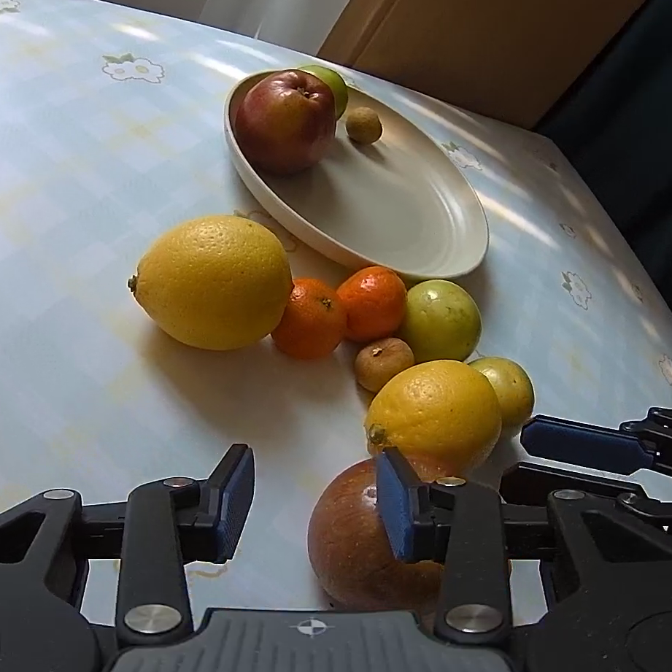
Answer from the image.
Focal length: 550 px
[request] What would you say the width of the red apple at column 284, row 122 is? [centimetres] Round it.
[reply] 6 cm.
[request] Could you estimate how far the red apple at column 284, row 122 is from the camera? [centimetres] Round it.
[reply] 29 cm.
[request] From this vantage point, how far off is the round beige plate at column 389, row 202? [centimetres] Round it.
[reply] 37 cm.
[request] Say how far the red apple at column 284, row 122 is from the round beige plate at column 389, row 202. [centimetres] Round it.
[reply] 11 cm.
